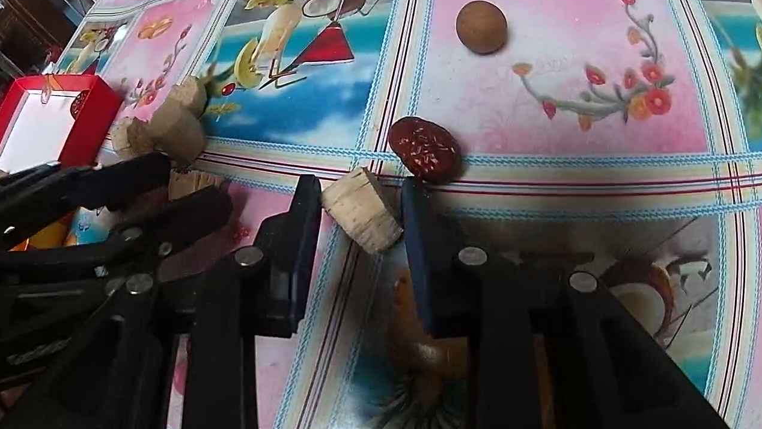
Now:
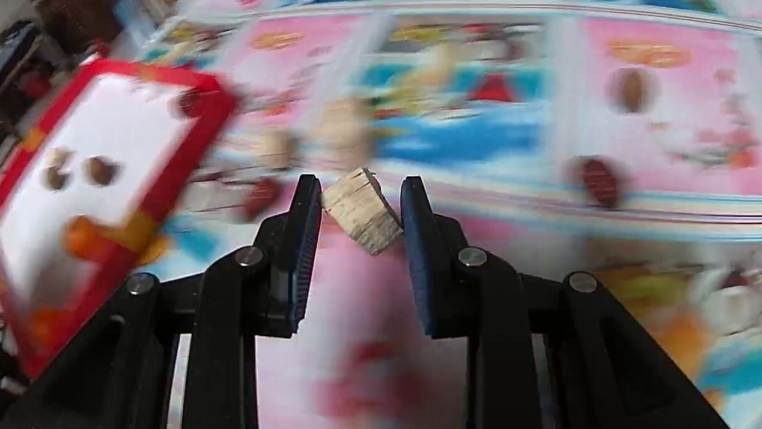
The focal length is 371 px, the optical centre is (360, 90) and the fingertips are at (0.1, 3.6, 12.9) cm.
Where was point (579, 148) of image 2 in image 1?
[414, 106]
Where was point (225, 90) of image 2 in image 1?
[112, 87]
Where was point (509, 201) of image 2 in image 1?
[326, 175]
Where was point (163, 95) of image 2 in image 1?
[67, 102]
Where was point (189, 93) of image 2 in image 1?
[77, 98]
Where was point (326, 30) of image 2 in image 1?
[195, 9]
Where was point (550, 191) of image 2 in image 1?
[372, 161]
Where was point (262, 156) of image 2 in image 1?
[118, 150]
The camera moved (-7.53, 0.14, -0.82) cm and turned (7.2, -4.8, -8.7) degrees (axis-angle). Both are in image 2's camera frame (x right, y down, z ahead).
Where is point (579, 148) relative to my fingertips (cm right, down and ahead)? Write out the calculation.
In image 1: (414, 106)
Lens distortion: too large to triangulate
Estimated depth: about 15.7 cm
Right of the camera: about 10.7 cm
Down from the camera: about 2.9 cm
Offset = (right, down, depth) - fingertips = (10.7, 2.9, 15.7) - (0.1, 3.6, 12.9) = (10.6, -0.7, 2.8) cm
Between the fingers? no
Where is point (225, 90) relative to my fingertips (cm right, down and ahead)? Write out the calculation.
In image 1: (112, 87)
Lens distortion: too large to triangulate
Estimated depth: about 25.5 cm
Right of the camera: about -9.7 cm
Down from the camera: about 0.0 cm
Offset = (right, down, depth) - fingertips = (-9.7, 0.0, 25.5) - (0.1, 3.6, 12.9) = (-9.8, -3.6, 12.6) cm
Between the fingers? no
